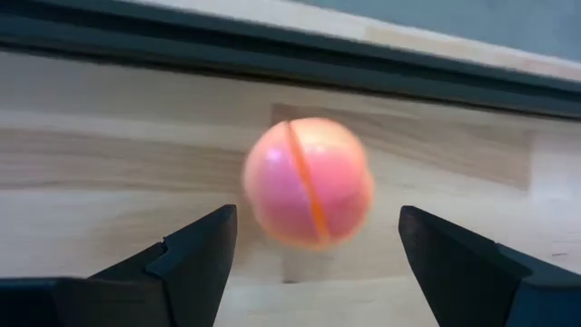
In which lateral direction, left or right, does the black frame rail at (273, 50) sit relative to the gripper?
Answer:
From what I can see, left.
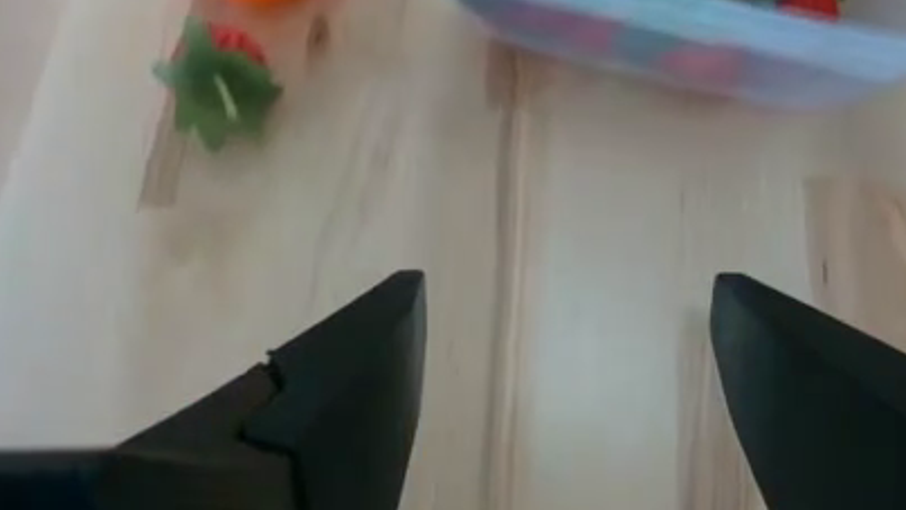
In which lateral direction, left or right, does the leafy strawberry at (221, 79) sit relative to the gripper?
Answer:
From what I can see, left.
